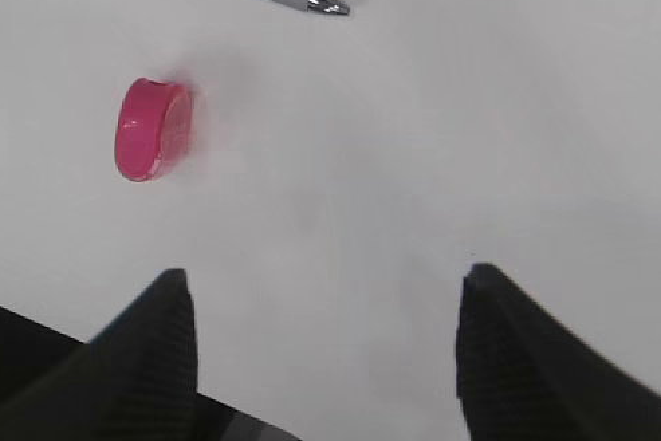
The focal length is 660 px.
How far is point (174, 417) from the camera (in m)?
0.105
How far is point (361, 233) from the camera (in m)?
0.291
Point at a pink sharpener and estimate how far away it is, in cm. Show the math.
Location: (154, 129)
Endpoints: (148, 180), (159, 81)
Apparent size = sqrt((159 - 148)**2 + (180 - 81)**2) = 100 px
Actual size ~ 4.0 cm
Depth = focal length * actual size / apparent size = 660 * 4.0 / 100 = 26.4 cm
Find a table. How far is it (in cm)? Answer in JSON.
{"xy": [318, 292], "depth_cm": 30.1}
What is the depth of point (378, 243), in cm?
29.1
